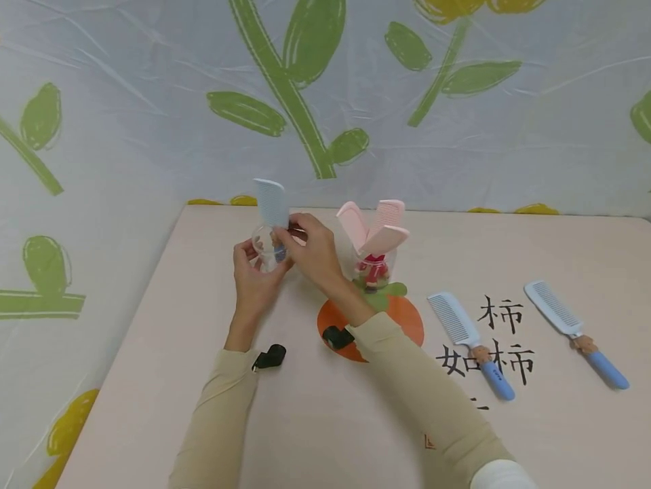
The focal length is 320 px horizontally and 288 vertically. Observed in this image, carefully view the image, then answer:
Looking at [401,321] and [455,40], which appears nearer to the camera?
[455,40]

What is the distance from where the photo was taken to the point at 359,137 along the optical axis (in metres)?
0.52

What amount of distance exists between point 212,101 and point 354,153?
0.24 metres

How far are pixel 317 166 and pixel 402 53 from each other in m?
0.26

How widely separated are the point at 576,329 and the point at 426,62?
0.51 metres

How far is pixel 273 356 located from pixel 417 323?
0.816ft

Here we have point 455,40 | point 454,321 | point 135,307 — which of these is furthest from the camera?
point 135,307

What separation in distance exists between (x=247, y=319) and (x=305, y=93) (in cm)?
37.9

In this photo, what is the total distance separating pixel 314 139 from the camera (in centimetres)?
54.2

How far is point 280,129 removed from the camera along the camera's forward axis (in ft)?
1.76

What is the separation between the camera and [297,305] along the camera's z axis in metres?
0.59

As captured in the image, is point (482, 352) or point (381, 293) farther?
point (381, 293)

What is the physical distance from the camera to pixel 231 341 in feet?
1.55

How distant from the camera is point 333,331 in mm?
469

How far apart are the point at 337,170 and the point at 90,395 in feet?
1.91

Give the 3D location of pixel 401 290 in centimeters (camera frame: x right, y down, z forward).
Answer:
(13.8, 9.3, 57.2)

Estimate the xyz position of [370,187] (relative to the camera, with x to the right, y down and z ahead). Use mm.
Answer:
(89, -123, 623)

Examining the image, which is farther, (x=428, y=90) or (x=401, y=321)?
(x=401, y=321)

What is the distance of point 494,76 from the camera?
404mm

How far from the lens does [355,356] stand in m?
0.45

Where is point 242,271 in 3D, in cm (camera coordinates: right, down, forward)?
(-13.5, 4.8, 52.8)

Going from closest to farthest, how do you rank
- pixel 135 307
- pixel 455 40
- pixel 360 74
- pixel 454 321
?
pixel 455 40, pixel 360 74, pixel 454 321, pixel 135 307

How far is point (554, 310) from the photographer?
523 mm
